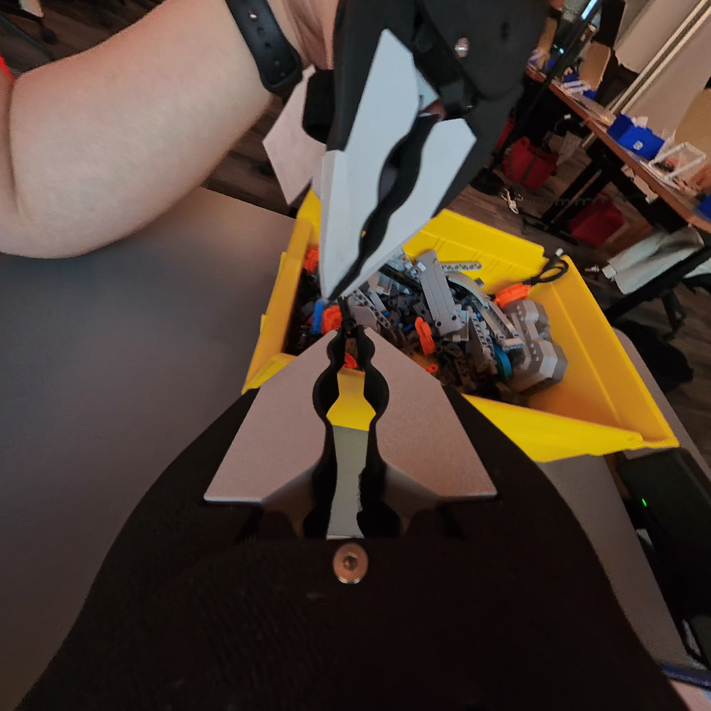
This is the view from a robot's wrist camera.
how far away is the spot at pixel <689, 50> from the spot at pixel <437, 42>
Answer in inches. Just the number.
302.8
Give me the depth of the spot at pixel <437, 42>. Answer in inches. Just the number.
4.6
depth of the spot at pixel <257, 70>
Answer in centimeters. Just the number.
18.5
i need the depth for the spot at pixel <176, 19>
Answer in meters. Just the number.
0.172
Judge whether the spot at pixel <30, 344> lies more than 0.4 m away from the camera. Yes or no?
No
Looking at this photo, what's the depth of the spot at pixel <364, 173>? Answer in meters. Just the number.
0.126
